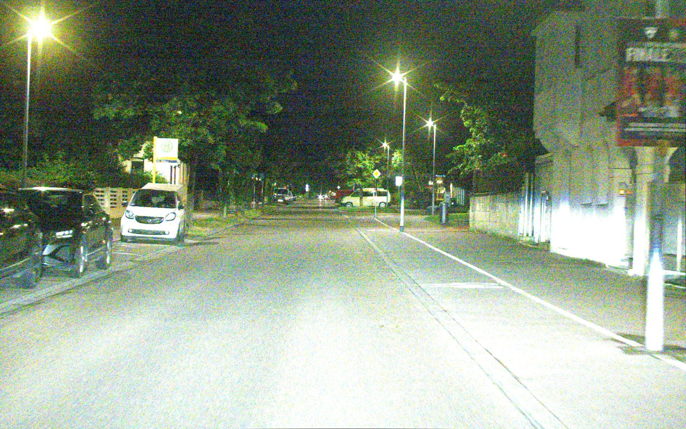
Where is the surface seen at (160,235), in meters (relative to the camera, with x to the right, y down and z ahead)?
(-5.11, 0.71, 34.67)

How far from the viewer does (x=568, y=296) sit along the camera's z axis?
58.0ft

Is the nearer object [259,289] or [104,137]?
[259,289]

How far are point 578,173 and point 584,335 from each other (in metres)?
17.7

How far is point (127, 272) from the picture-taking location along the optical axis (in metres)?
21.8

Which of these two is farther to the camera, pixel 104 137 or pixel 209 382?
pixel 104 137

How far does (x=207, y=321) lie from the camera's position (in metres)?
14.1

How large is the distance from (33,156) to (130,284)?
29.3 metres

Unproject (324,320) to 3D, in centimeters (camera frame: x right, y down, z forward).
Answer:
(-19, 129, 1445)

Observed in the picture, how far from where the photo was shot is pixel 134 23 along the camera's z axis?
44.1m

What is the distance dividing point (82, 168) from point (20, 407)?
36465 millimetres

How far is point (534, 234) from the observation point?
35971 mm

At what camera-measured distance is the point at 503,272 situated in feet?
74.2

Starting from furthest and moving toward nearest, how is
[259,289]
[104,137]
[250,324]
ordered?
[104,137] > [259,289] > [250,324]

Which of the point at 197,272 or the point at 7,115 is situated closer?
the point at 197,272

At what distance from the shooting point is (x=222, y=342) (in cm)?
1232

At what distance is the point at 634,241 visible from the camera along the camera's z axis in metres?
23.9

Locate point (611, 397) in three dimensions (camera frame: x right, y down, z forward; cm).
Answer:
(198, 136, 894)

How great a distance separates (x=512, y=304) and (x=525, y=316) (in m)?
1.64

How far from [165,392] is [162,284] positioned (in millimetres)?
10264

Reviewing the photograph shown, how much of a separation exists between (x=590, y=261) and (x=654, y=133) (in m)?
14.7

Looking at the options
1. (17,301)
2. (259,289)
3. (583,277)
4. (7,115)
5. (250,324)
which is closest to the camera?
(250,324)

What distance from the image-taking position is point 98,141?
160 feet
